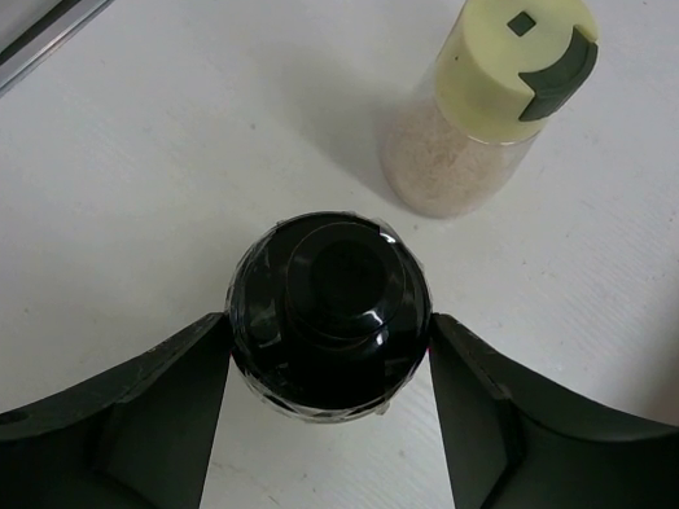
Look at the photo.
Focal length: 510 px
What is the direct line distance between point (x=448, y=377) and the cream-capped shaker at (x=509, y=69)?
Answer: 10.1 cm
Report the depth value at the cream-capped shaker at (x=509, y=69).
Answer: 16.1 cm
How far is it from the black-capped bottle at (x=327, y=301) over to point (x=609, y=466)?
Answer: 7.3 cm
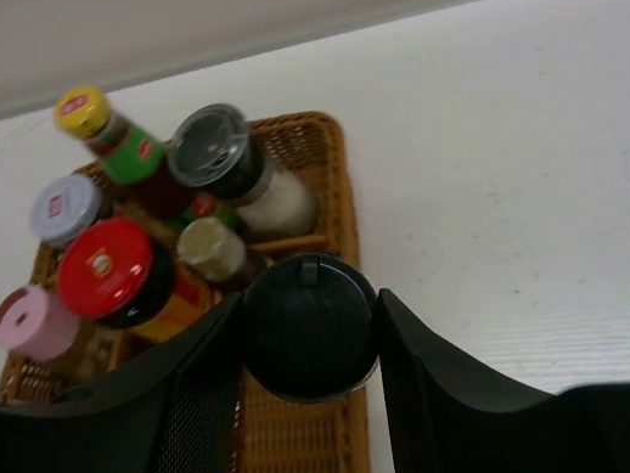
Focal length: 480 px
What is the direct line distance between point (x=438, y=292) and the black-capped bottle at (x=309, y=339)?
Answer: 26.0 cm
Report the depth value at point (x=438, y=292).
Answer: 37.3 cm
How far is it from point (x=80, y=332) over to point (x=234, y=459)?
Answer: 14.8 cm
